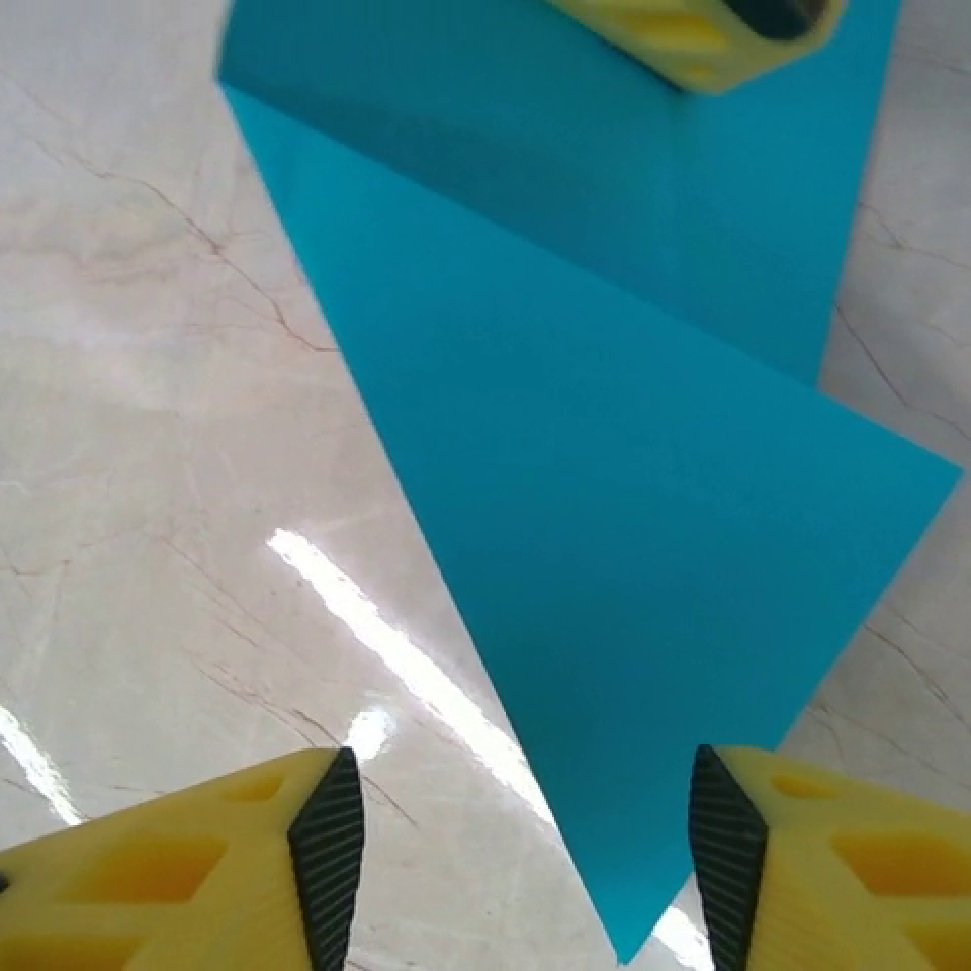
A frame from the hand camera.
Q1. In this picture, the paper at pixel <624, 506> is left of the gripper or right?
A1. Right.

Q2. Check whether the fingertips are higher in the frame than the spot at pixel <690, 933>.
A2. Yes.

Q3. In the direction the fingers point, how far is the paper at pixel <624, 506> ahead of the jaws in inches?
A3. 1.7 inches.

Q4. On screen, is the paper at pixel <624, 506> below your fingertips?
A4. No.

